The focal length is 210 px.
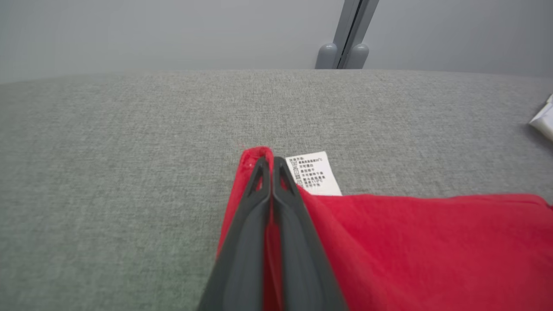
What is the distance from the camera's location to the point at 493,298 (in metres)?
0.090

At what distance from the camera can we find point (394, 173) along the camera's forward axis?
0.432 ft

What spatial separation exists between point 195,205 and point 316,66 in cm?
45.2

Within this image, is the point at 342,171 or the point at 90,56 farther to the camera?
the point at 90,56

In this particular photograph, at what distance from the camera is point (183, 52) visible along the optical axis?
0.450 metres

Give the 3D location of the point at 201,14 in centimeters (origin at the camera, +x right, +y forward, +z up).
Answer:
(-14.0, 39.2, 24.9)

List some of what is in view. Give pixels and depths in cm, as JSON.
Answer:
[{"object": "garment", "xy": [389, 241], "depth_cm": 10.5}, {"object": "white care label", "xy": [313, 173], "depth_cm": 13.1}]

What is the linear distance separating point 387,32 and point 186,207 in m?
0.503

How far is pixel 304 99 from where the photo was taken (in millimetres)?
178

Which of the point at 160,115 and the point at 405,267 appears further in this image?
the point at 160,115

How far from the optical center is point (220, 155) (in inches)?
5.47

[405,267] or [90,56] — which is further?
[90,56]

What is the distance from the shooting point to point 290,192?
83 mm

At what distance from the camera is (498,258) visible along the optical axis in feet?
0.329

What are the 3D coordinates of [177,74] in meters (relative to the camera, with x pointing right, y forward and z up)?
(-0.095, 0.203, 0.070)

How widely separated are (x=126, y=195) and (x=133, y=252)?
0.035 meters

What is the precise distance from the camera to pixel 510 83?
211 mm

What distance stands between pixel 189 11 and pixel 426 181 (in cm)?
45.3
